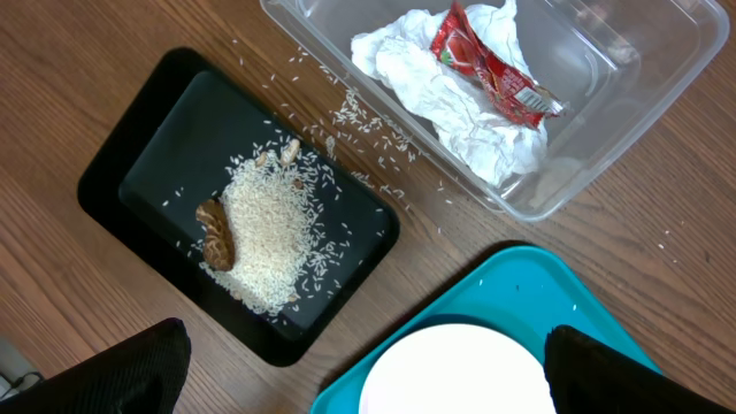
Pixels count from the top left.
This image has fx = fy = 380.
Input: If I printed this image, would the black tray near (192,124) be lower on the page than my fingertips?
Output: No.
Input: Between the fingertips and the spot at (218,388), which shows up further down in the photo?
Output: In the photo, the spot at (218,388) appears further down.
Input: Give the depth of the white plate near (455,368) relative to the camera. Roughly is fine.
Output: Looks like 36 cm.
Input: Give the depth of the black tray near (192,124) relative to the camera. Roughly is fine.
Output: Looks like 37 cm.
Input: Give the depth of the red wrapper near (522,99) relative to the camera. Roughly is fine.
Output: Looks like 30 cm.
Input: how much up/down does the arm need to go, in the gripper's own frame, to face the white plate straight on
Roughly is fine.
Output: About 23 cm down.
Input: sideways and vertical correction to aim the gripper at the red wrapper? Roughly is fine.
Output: Just 12 cm to the right and 2 cm up.
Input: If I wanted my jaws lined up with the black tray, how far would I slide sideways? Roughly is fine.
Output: Something like 18 cm to the left.
